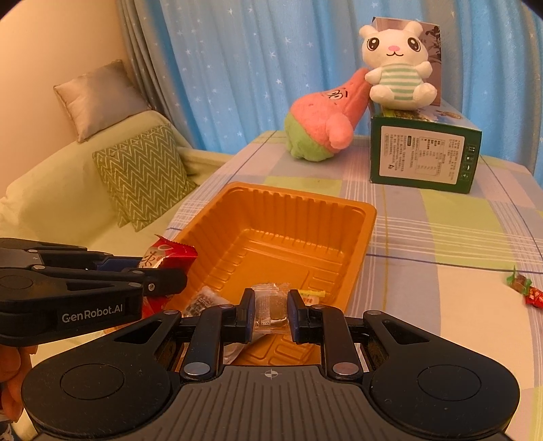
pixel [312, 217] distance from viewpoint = 13.1 inches.
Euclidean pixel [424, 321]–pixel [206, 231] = 11.5 inches.
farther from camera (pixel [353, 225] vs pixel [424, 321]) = Pixel [353, 225].
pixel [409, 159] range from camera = 15.0 inches.
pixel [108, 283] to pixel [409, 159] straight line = 17.7 inches.
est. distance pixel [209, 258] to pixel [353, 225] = 7.6 inches.
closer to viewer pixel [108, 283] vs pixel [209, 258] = Pixel [108, 283].
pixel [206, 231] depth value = 13.1 inches.
